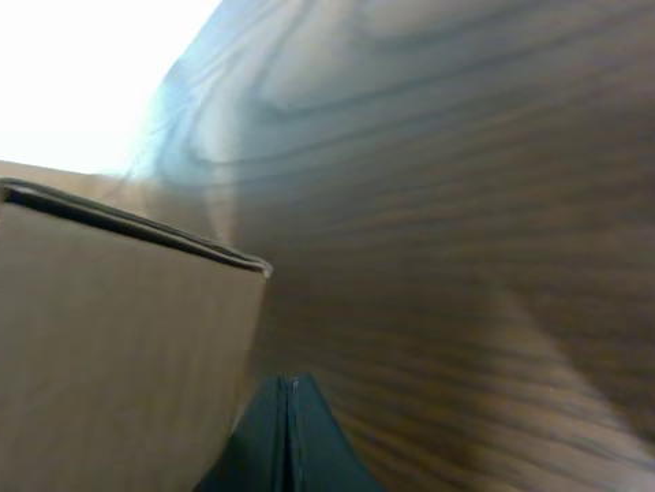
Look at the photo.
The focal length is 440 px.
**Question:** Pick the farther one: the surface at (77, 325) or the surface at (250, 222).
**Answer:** The surface at (250, 222).

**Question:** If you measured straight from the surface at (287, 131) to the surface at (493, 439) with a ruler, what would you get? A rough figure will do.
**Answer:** 16 centimeters.

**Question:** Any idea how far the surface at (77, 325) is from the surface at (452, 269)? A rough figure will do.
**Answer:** 10 centimeters.

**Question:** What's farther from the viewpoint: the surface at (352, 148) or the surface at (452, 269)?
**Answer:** The surface at (352, 148).

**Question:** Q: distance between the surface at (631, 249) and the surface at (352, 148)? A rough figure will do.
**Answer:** 10 centimeters.

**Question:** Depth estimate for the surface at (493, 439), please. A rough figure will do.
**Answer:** 12 centimeters.

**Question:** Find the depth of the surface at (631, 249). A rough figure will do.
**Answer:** 10 centimeters.

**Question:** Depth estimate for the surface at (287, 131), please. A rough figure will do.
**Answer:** 22 centimeters.

